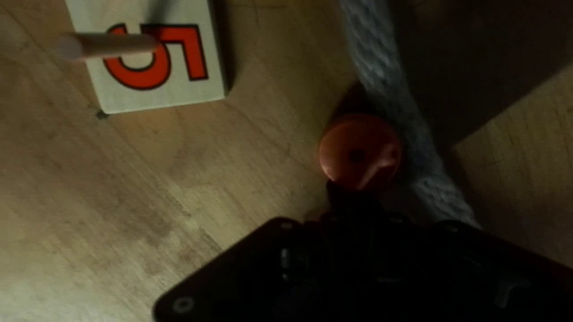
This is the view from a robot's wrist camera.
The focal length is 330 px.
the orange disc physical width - 0.034 meters.
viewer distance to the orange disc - 0.137 meters.
